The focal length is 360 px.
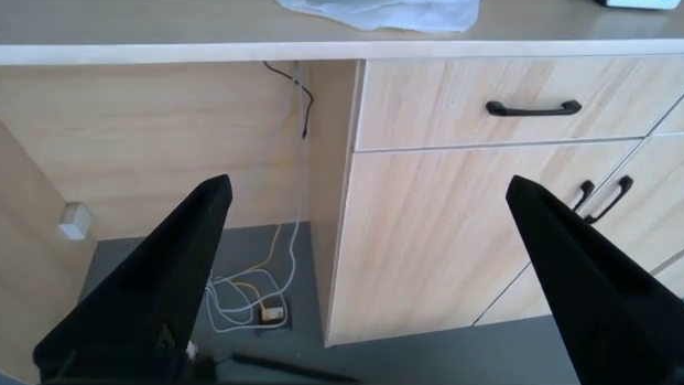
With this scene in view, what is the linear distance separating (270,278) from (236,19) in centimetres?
97.1

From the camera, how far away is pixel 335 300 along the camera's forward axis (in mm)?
812

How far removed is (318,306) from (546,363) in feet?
2.343

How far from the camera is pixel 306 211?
1317 millimetres

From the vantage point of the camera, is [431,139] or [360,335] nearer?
[431,139]

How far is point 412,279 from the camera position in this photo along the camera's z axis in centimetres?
79.5

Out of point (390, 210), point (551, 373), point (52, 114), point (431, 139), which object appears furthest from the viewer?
point (551, 373)

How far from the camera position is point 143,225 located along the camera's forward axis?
1248 mm

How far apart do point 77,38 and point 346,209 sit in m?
0.371

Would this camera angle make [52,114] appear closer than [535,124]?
No

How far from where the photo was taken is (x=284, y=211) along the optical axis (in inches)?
51.27

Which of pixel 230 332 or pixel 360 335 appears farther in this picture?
pixel 230 332

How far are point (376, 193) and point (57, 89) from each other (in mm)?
808

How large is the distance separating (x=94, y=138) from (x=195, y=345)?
64.2 cm

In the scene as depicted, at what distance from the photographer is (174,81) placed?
0.888 meters

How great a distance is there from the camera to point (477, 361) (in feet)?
3.581

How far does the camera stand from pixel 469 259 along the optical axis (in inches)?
30.23

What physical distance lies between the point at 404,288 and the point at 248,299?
0.577 m

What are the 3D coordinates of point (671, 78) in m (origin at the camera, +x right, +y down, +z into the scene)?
(0.418, -0.144, 0.469)

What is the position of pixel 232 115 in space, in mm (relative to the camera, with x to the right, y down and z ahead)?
(-286, -202, 981)

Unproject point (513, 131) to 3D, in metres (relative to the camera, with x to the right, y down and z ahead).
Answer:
(0.231, -0.081, 0.495)

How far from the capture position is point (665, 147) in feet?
1.894

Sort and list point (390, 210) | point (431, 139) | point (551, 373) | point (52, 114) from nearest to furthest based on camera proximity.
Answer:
1. point (431, 139)
2. point (390, 210)
3. point (52, 114)
4. point (551, 373)
